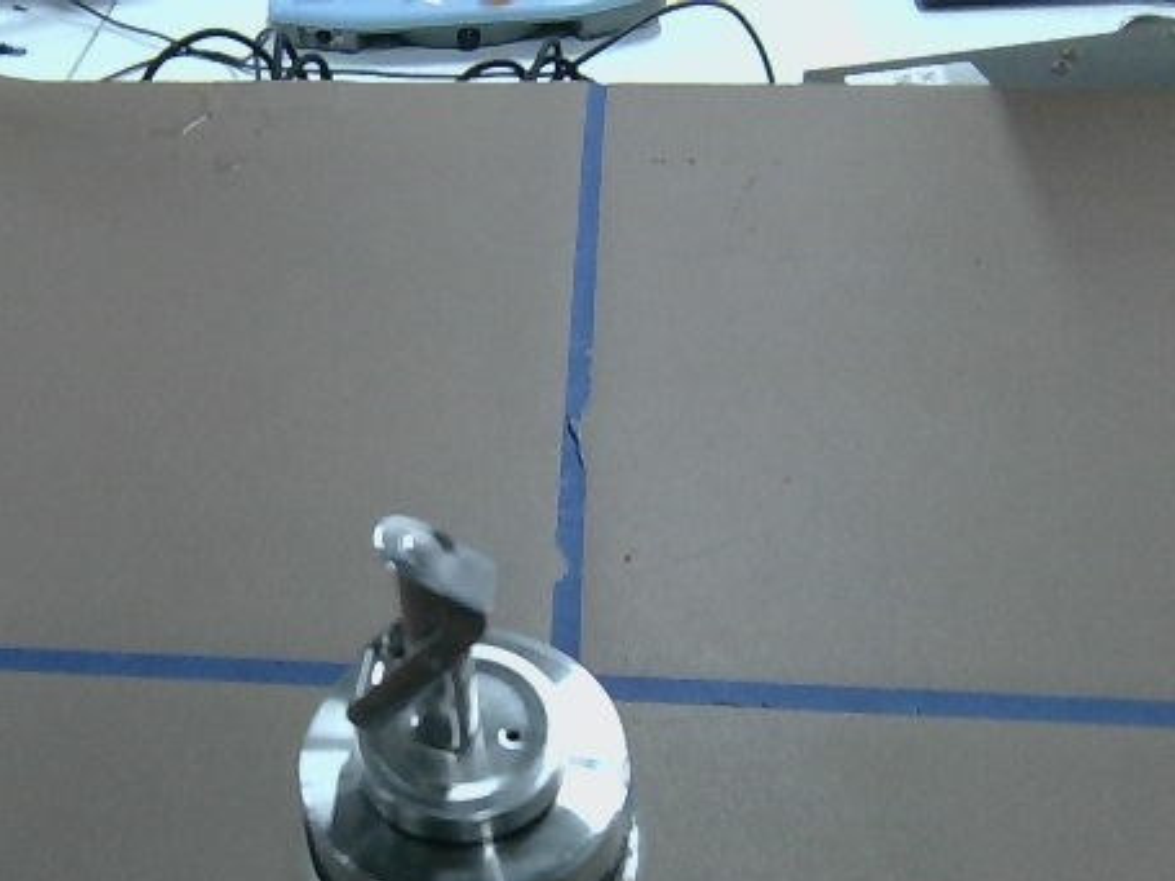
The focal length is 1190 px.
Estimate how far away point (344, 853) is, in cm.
17.4
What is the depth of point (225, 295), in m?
0.538
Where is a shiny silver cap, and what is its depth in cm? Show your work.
Location: (466, 786)
Opposite edges: (323, 704), (628, 809)
Span in the image = sqrt((628 - 323)^2 + (809 - 704)^2) = 323 px
Real span ≈ 5.1 cm
Depth = focal length * real span / span in the image = 1190 * 5.1 / 323 = 18.8 cm
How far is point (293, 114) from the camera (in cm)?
63.8
